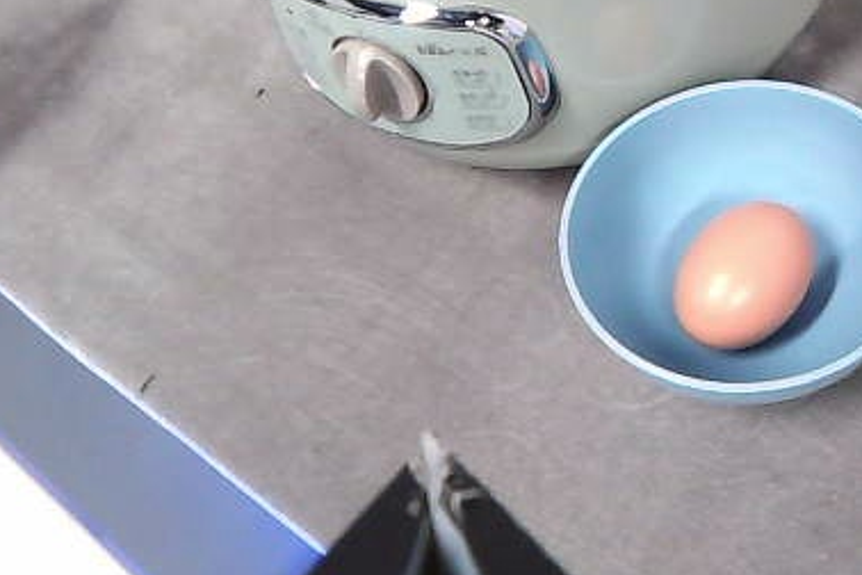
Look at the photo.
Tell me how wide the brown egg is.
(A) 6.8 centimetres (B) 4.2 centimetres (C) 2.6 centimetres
(B)
